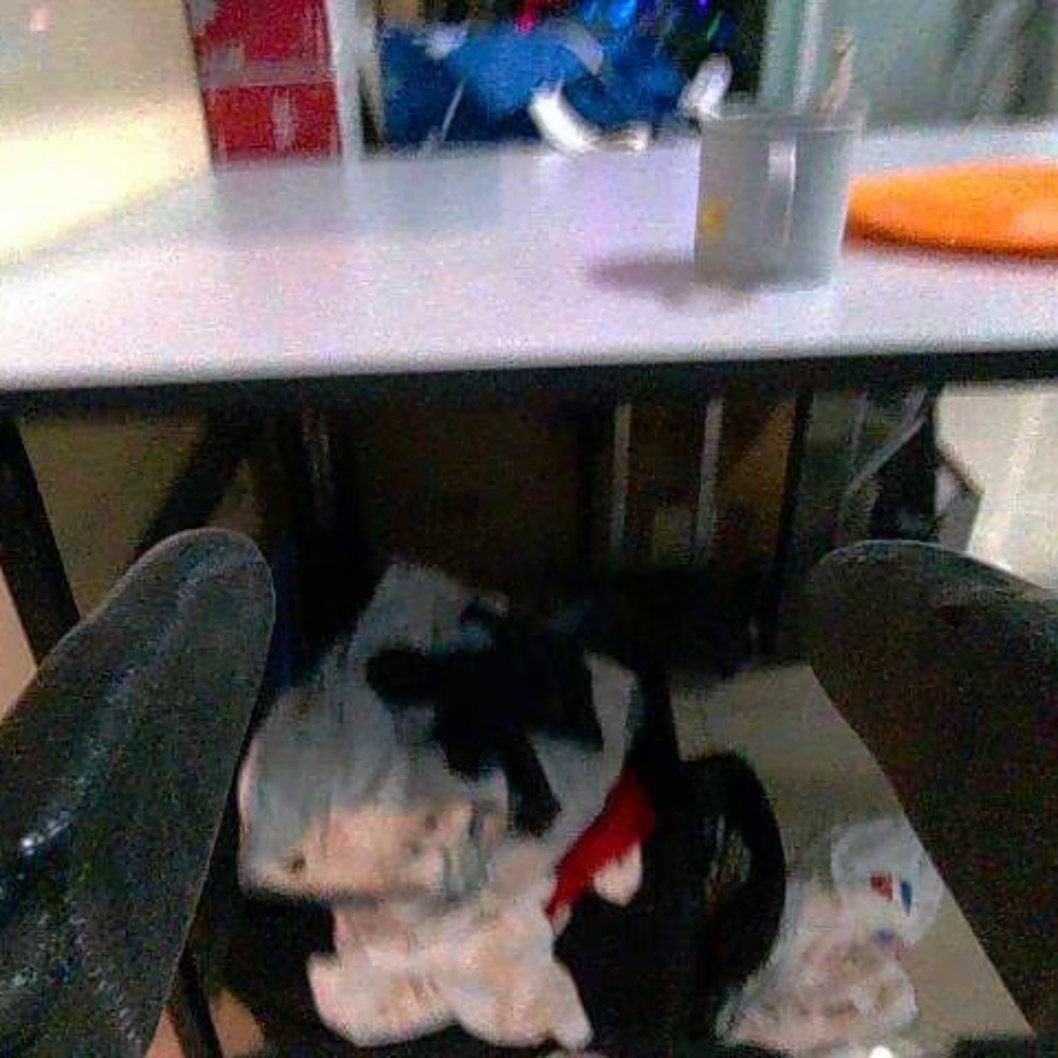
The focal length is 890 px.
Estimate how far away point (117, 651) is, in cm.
7.0
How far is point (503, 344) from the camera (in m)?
0.38
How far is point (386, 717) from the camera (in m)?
0.82
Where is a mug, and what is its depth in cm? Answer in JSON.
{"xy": [776, 188], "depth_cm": 42.9}
